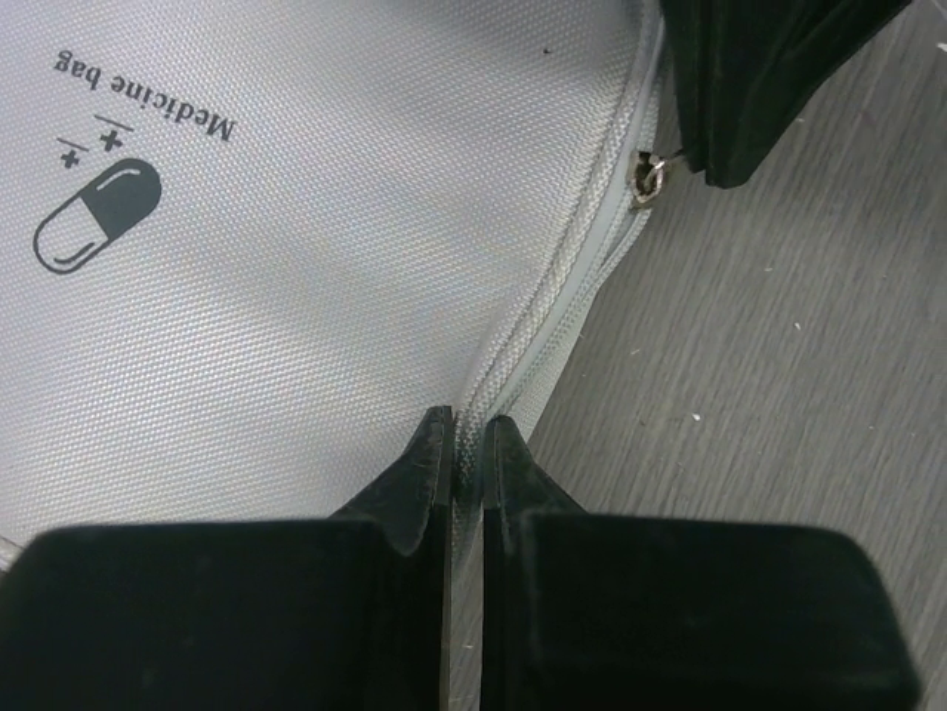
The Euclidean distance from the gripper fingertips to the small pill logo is 4.6 in.
